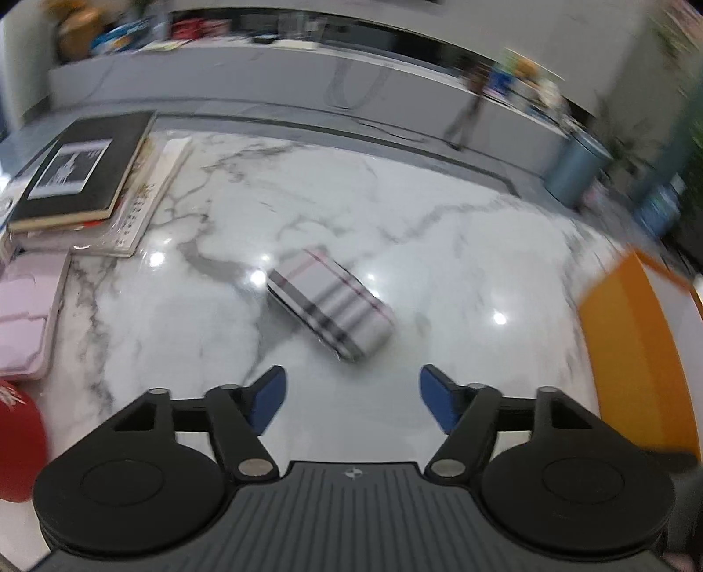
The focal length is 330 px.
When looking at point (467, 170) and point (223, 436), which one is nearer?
point (223, 436)

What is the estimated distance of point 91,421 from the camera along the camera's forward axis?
0.173m

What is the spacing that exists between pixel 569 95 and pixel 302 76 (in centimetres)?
154.2

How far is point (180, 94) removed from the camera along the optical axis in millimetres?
1311

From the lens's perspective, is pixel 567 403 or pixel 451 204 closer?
pixel 567 403

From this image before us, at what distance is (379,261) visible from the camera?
331 mm

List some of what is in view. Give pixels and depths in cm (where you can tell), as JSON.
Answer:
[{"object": "marble table", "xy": [462, 247], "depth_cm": 37.7}, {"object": "counter", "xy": [308, 84], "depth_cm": 132.3}, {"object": "plaid grey case", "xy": [332, 304], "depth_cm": 26.2}, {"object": "pink box", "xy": [27, 317]}]

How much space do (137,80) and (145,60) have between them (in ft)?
0.422

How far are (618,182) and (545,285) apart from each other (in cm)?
239.0

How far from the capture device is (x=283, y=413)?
22.2 centimetres

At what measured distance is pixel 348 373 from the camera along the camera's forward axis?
252 mm

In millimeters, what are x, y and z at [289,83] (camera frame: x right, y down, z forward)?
(-311, -998, 1316)

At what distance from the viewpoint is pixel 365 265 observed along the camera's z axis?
1.064ft

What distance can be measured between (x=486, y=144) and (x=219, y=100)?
1406 millimetres

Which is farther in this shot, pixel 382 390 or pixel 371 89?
pixel 371 89

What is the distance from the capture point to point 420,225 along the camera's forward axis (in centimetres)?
38.2

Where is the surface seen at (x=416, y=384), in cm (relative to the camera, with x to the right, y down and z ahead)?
(5.1, 7.4, 25.9)

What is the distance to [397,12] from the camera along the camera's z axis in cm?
118.8
